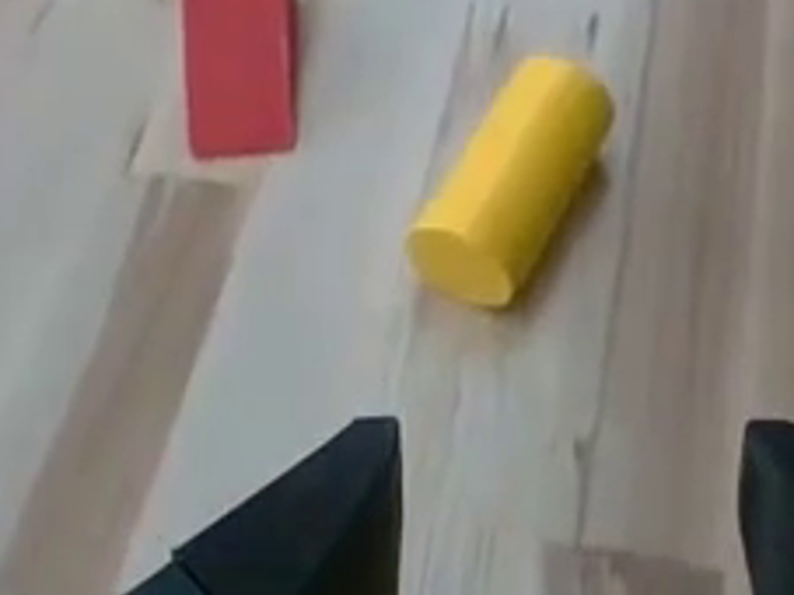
### Which side of the yellow cylinder at (512, 176) would I tap, left or right as seen in the image, to move it closer to the red block at (236, 36)?
right

### Which way would a fan aimed from the red block at (236, 36) at the yellow cylinder at (512, 176) push the air, left or right as seen by the camera?
right

